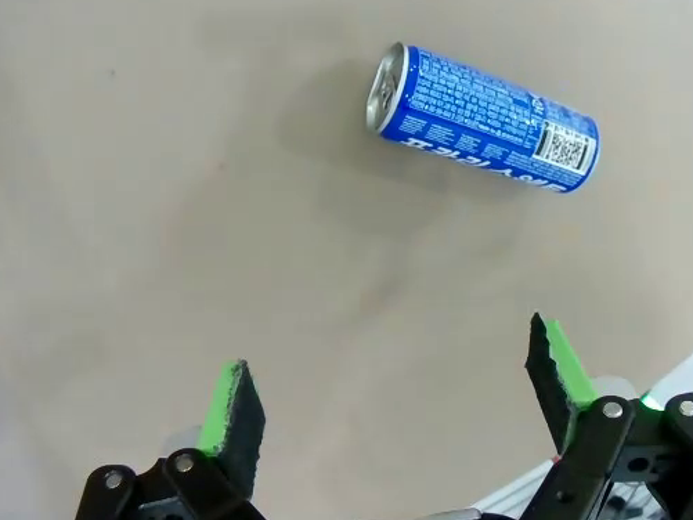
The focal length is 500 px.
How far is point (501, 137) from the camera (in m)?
0.26
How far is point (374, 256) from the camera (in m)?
0.31
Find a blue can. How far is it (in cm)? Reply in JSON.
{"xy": [432, 104], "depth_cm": 24.5}
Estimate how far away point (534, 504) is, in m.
0.07
